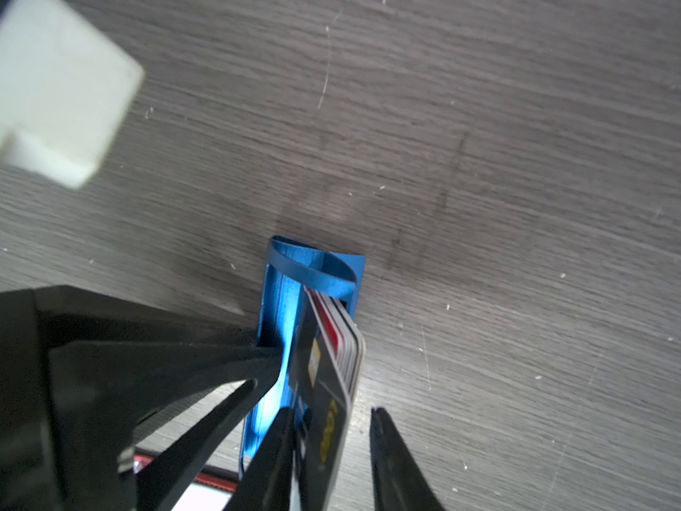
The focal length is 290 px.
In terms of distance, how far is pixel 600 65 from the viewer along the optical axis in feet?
0.361

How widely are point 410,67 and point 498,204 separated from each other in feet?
0.212

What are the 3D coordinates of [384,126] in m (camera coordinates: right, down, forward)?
(0.018, -0.051, 0.123)

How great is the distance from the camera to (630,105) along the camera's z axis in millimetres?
111

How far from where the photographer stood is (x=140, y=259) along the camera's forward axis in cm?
14.7

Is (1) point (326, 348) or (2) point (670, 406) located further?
(2) point (670, 406)

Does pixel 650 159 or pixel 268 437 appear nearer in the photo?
pixel 268 437

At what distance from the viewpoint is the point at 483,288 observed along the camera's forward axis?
13.0 cm

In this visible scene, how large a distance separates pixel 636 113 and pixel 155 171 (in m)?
0.206

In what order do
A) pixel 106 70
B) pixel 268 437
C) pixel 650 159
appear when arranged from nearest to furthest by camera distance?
pixel 106 70 < pixel 268 437 < pixel 650 159

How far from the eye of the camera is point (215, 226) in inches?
5.49

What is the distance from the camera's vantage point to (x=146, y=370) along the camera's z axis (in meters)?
0.079

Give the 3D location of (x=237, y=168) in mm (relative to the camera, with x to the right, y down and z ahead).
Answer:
(-48, -38, 133)

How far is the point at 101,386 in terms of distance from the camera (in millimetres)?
70

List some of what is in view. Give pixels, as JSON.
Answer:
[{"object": "credit cards", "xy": [343, 349]}]

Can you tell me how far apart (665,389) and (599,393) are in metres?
0.026

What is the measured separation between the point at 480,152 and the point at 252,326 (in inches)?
5.13

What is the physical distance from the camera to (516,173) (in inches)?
4.72
